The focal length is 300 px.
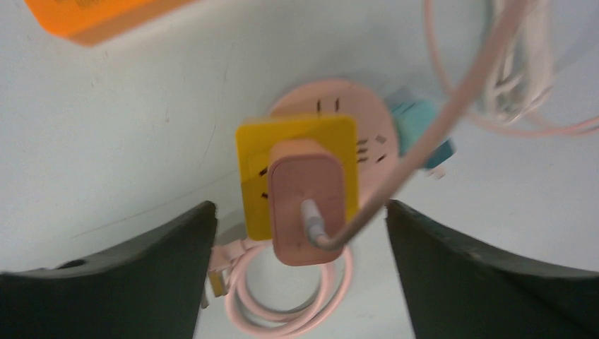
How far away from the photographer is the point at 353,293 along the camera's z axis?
273mm

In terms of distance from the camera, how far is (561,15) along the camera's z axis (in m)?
0.250

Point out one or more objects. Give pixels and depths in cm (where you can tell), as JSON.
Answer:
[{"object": "yellow cube socket", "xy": [297, 135], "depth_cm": 14.5}, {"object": "teal plug", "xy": [423, 123], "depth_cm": 20.8}, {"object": "pink plug", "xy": [308, 201]}]

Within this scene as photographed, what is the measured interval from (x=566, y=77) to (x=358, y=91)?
0.669 ft

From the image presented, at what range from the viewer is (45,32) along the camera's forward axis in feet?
0.628

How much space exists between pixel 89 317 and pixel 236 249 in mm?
161

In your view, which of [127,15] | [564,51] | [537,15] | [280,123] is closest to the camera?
[280,123]

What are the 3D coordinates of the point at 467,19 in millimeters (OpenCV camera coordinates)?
(131, -119, 237)

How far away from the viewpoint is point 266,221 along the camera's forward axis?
15.0 centimetres

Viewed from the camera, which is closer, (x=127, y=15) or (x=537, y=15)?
(x=127, y=15)

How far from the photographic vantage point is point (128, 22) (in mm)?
186

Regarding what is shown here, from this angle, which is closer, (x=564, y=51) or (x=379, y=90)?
(x=379, y=90)

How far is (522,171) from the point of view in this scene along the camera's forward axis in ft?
0.907

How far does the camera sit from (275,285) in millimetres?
257

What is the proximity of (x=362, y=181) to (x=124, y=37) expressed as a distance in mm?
188

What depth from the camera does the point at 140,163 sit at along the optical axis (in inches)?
8.59

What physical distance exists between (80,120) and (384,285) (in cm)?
27.6

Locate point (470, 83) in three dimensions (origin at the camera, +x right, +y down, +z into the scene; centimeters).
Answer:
(13.7, -7.1, 24.6)
